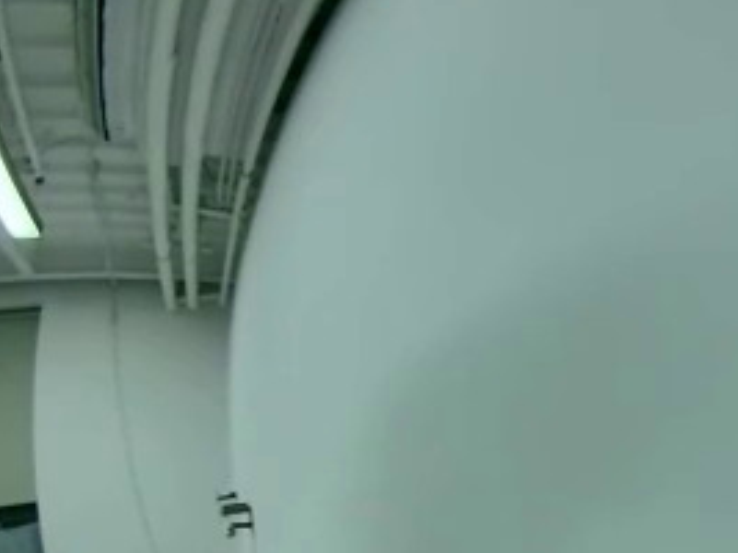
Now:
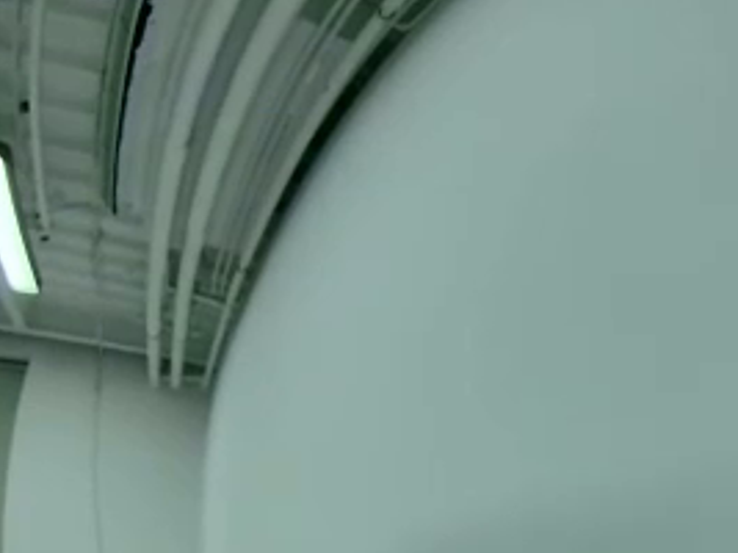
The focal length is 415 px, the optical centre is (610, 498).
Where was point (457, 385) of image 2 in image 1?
[441, 188]
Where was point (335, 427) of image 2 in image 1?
[323, 290]
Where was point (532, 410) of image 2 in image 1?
[529, 183]
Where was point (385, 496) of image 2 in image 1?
[368, 349]
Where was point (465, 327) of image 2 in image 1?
[452, 120]
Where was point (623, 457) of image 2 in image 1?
[659, 207]
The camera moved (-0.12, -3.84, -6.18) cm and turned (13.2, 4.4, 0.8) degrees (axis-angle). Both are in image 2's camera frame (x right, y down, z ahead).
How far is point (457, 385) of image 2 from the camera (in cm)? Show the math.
Same point in image 1: (441, 188)
Lens distortion: too large to triangulate
Estimated depth ≈ 26.1 cm
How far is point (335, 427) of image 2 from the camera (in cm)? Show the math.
Same point in image 1: (323, 290)
Lens distortion: too large to triangulate
Estimated depth ≈ 40.2 cm
